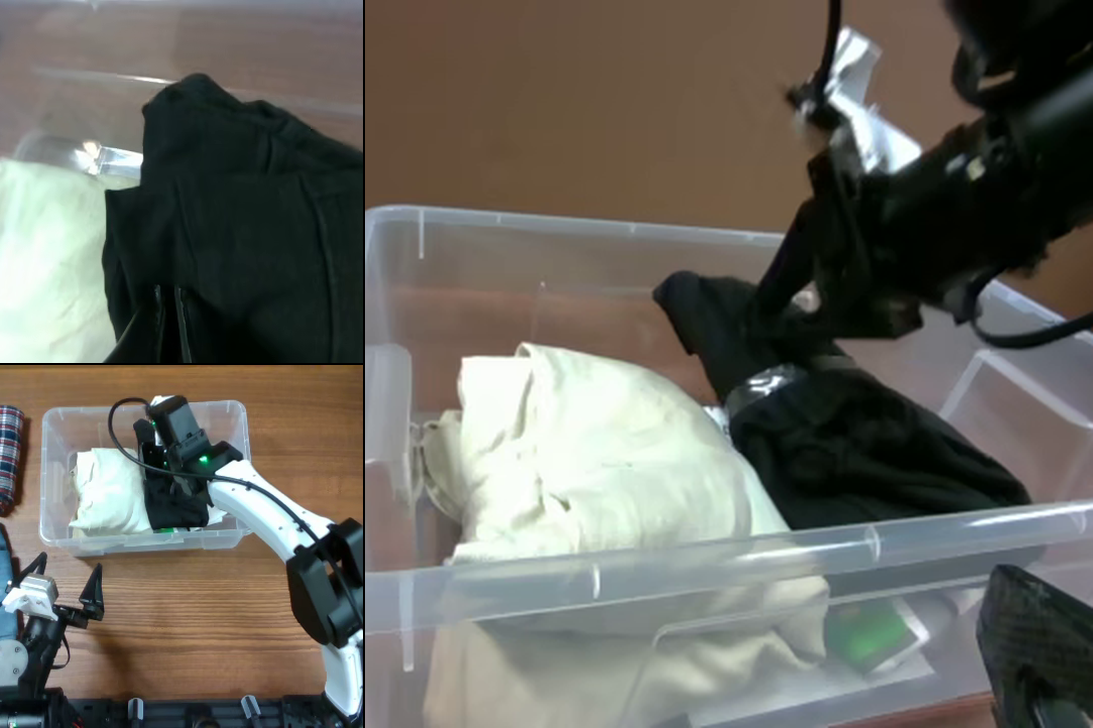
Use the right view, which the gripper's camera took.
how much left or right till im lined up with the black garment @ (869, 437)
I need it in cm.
right by 9.0 cm
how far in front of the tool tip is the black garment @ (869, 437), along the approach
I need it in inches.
7.1 in
